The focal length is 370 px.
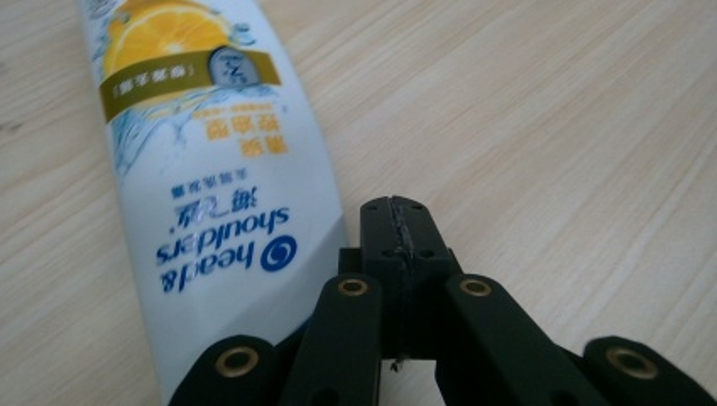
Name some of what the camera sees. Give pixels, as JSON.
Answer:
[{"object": "tube", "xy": [210, 185]}]

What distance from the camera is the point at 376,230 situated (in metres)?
0.09

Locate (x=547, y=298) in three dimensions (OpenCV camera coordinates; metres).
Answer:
(0.066, 0.034, 0.129)

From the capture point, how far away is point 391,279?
78mm

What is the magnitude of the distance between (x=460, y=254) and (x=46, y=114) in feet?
0.52

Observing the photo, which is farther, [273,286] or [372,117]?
[372,117]

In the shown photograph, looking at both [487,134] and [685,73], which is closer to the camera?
[487,134]

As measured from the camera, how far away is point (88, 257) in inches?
4.63

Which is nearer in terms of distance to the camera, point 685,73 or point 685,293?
point 685,293

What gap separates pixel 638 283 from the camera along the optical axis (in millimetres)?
133

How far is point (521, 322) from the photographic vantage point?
6.1cm

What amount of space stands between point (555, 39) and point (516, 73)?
0.03m

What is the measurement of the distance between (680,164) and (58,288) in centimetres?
23.5

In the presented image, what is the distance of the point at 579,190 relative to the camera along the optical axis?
14.3 cm

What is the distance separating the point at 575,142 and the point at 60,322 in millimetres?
194

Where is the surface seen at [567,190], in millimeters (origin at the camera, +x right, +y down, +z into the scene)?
(81, -5, 143)

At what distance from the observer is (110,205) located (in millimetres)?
124

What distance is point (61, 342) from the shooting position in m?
0.11
